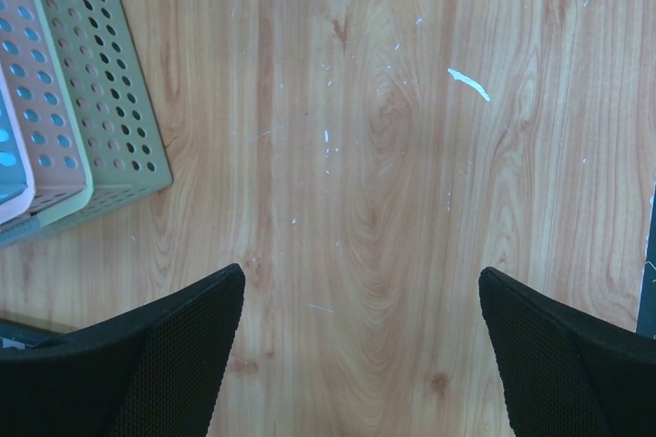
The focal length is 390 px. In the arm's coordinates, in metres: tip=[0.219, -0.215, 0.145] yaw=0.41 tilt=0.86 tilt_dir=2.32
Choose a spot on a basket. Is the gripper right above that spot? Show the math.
Basket: pixel (88, 38)
Going straight down, the gripper lands at: (432, 237)
Gap right in the image: about -0.253 m
Gap up in the image: about 0.141 m
Image right, in the arm's axes = (cos(yaw), sin(yaw)) = (cos(0.41), sin(0.41)) = (0.917, 0.399)
Image up, in the arm's axes = (-sin(yaw), cos(yaw)) = (-0.399, 0.917)
Move = gap right * image right + gap up * image up = -0.253 * (0.917, 0.399) + 0.141 * (-0.399, 0.917) = (-0.288, 0.028) m
Goal = tip + move = (0.219, -0.215) + (-0.288, 0.028) = (-0.069, -0.187) m
Distance to move = sqrt((-0.288)^2 + 0.028^2) = 0.289 m
Lined up (within 0.02 m)? 0.289 >= 0.02, so no
